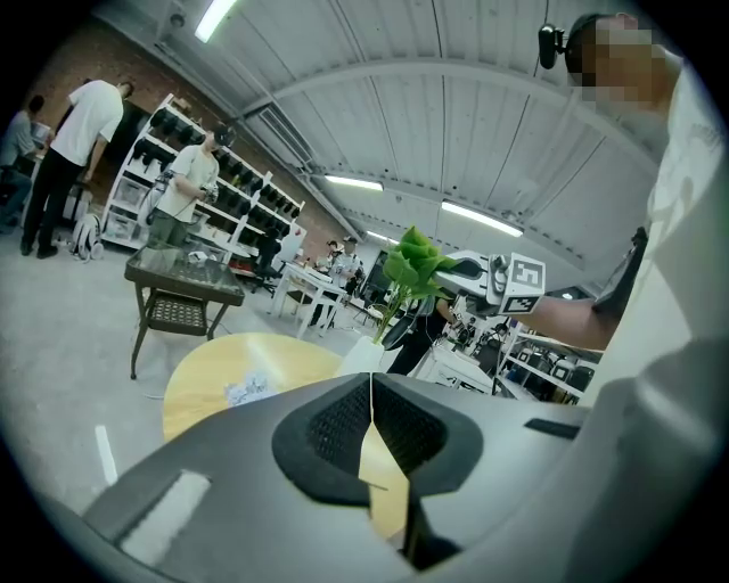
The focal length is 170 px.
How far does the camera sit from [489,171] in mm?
1585

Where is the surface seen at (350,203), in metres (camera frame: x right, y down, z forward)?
(-0.474, -2.368, 4.466)

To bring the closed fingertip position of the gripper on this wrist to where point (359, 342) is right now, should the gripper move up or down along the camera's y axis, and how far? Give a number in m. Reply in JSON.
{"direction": "down", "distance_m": 0.044}

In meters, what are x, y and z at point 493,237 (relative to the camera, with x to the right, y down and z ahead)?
(2.389, -0.974, 2.770)

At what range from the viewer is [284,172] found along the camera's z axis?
3.094 meters

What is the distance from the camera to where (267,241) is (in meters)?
2.660

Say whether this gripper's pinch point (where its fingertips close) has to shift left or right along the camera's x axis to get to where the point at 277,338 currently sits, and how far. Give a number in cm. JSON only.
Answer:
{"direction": "left", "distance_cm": 31.6}

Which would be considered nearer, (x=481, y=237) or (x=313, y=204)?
(x=481, y=237)

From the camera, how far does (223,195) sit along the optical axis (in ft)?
6.534

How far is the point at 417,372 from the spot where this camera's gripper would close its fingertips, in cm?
212.4

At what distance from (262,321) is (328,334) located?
109.2 cm

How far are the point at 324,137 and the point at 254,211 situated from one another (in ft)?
5.625

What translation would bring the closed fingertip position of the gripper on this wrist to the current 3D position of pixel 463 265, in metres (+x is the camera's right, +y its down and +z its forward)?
(0.176, -0.098, 0.196)

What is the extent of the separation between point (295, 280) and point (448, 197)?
263.2 centimetres

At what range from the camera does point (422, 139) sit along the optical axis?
5.436 feet

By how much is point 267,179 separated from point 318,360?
10.525ft

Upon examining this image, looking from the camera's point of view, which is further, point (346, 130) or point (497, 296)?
point (346, 130)

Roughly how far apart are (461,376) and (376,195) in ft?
11.986

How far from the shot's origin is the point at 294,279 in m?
2.256

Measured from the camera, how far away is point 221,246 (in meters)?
1.672

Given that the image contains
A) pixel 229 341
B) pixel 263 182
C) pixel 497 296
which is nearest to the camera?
pixel 497 296

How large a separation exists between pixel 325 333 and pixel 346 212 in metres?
3.510

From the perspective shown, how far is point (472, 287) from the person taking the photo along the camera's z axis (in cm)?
27.0

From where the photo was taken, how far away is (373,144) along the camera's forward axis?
2089 millimetres

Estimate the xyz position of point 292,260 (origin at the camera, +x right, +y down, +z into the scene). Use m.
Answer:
(-1.745, -0.665, 3.786)

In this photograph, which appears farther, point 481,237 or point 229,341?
point 481,237

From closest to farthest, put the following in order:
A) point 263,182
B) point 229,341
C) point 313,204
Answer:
point 229,341, point 263,182, point 313,204
